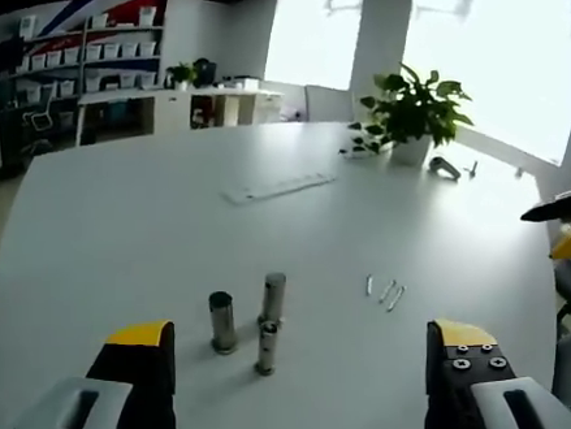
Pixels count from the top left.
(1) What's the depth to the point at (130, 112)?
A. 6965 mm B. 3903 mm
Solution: B
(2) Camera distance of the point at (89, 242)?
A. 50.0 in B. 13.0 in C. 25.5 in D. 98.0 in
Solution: B
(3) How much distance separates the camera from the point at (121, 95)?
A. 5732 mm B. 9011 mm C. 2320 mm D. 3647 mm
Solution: C
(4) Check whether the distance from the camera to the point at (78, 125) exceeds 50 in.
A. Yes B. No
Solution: A
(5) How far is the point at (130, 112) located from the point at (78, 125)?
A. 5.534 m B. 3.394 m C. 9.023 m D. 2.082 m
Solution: D
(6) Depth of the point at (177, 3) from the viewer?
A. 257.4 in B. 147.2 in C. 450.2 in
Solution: B
